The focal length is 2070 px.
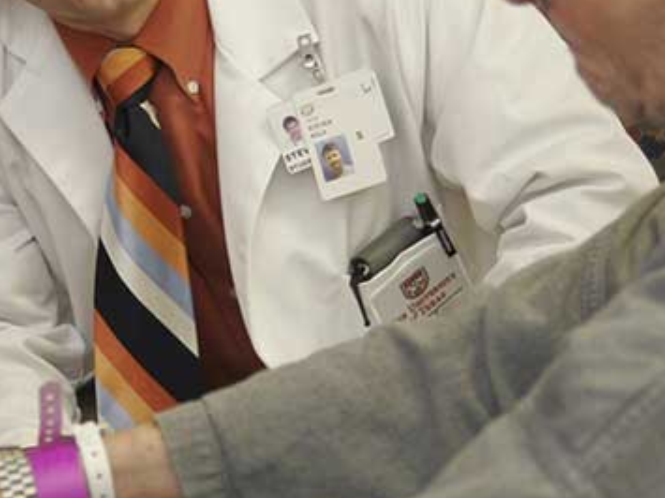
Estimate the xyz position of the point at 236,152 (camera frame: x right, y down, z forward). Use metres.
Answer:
(-0.10, -0.10, 2.07)

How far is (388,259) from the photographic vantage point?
6.84 feet

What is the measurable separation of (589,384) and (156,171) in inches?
39.1

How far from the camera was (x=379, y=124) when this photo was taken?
2.09m

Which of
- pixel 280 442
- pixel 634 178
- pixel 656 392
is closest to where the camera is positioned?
pixel 656 392

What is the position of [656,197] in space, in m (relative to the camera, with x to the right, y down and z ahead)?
(0.24, -0.04, 1.53)

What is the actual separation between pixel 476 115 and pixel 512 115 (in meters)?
0.04

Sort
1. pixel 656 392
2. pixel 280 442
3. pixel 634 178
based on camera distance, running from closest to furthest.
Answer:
1. pixel 656 392
2. pixel 280 442
3. pixel 634 178

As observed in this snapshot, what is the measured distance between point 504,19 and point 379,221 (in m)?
0.25

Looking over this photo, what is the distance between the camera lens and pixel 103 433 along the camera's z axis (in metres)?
1.50

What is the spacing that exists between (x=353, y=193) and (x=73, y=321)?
1.14 feet

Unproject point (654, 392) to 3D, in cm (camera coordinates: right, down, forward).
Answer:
(18, 8, 115)

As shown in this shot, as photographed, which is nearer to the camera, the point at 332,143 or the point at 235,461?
the point at 235,461

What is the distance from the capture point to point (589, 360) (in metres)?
1.18

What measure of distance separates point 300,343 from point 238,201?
0.15 meters

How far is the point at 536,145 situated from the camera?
2.06 m

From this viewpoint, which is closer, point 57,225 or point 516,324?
point 516,324

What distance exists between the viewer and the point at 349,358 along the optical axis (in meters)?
1.49

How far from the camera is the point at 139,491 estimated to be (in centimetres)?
146

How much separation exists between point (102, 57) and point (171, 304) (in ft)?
0.93

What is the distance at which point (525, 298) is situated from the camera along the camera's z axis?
4.90 feet

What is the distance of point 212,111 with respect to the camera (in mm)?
2121
